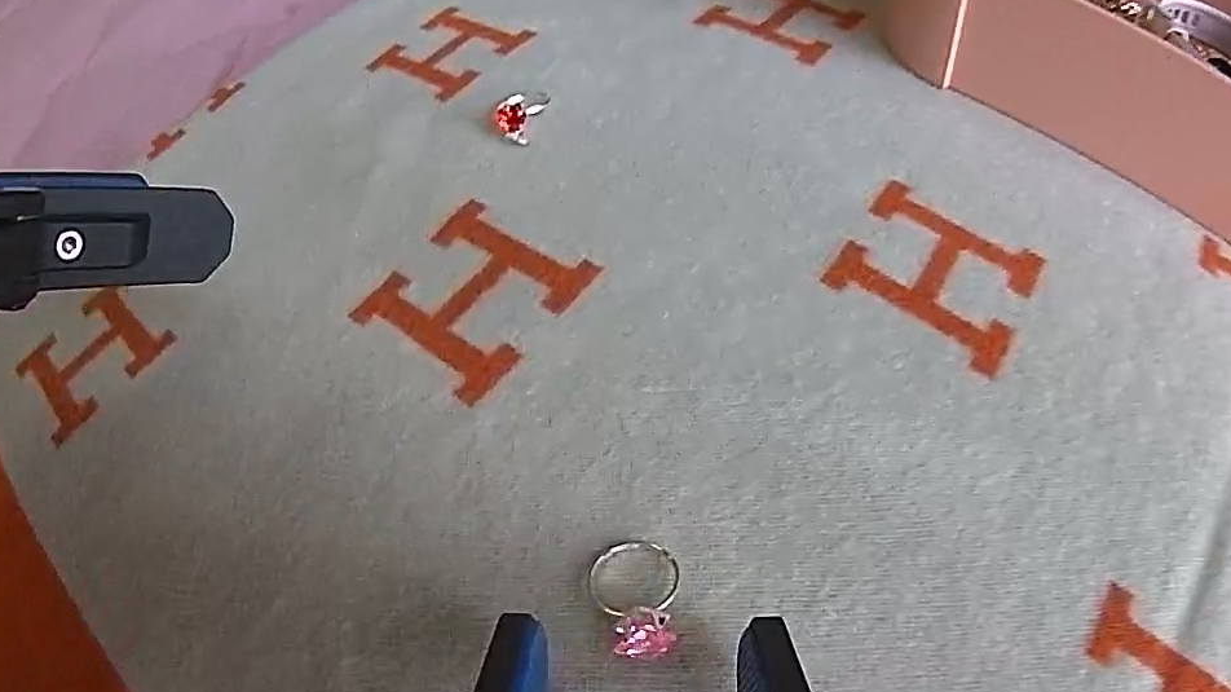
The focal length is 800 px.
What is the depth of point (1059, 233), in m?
0.18
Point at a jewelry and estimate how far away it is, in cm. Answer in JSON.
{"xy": [643, 633], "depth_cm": 13.8}
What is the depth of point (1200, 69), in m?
0.15
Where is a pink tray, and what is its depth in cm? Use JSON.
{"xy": [988, 31], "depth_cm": 19.0}
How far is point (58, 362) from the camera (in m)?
0.19
